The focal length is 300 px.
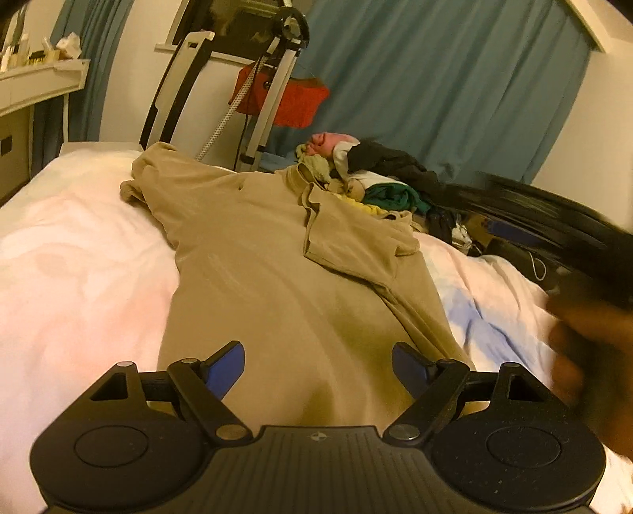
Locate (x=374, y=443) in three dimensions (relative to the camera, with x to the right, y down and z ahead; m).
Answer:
(0.011, 0.037, 0.056)

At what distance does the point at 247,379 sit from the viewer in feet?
0.694

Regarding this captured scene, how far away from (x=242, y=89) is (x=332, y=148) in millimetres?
506

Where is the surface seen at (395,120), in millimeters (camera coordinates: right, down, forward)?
(361, -789, 1339)

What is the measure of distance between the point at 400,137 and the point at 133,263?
4.851 feet

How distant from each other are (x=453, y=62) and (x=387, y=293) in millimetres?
1459

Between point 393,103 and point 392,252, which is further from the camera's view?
point 393,103

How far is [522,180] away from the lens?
5.237 ft

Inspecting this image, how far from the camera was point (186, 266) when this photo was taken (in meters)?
0.267

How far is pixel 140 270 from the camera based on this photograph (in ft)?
0.756

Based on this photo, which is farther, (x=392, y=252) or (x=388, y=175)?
(x=388, y=175)

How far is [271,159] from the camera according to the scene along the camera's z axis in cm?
125.5

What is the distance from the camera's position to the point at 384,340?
0.313 metres

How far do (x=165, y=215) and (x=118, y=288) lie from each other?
12.6cm

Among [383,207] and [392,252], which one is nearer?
[392,252]

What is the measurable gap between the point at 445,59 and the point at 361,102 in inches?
20.16

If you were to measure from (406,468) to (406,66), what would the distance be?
1.551m

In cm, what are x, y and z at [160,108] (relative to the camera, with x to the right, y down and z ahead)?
(-65.4, -65.9, 89.5)

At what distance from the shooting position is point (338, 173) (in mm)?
1250

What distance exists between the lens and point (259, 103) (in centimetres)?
95.0

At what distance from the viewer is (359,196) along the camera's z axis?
3.879 ft
